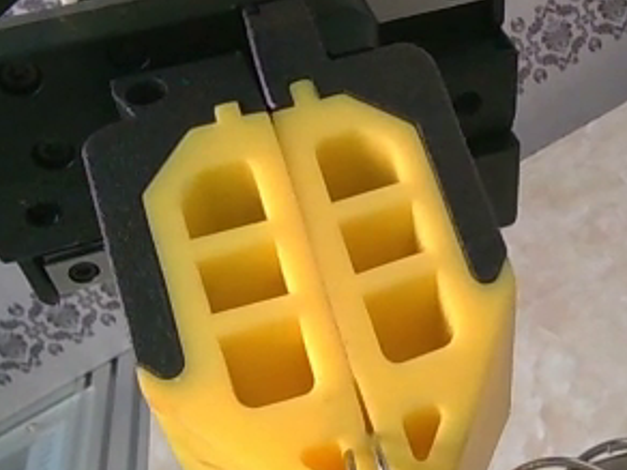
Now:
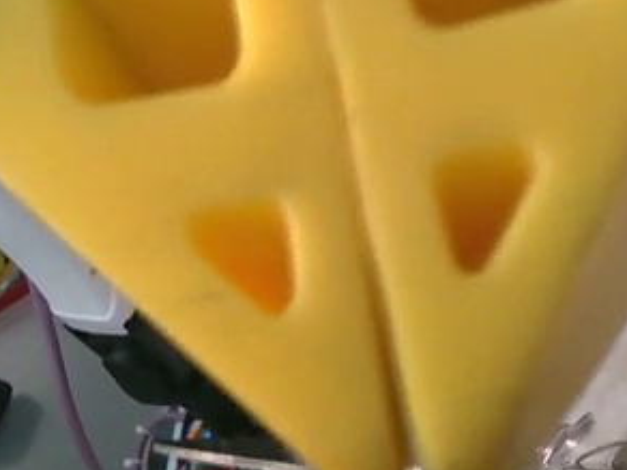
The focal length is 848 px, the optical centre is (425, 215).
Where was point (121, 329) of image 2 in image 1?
out of view
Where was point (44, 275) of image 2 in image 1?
out of view
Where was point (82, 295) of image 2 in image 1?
out of view
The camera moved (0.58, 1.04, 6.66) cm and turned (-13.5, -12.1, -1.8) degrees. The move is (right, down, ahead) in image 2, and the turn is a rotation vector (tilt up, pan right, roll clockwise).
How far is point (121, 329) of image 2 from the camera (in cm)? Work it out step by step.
Match in image 1: out of view, so can't triangulate
Depth by eye: about 46.3 cm
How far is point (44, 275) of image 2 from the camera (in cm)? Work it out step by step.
Match in image 1: out of view, so can't triangulate
Depth by eye: about 44.2 cm
